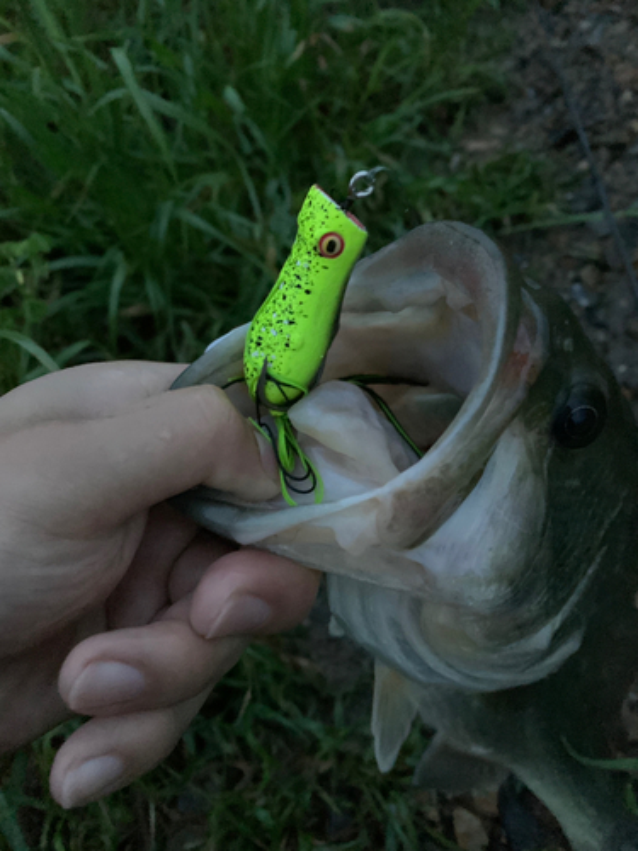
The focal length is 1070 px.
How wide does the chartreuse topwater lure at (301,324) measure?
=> Approx. 1.5 cm
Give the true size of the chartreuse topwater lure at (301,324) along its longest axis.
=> Approx. 6.3 cm
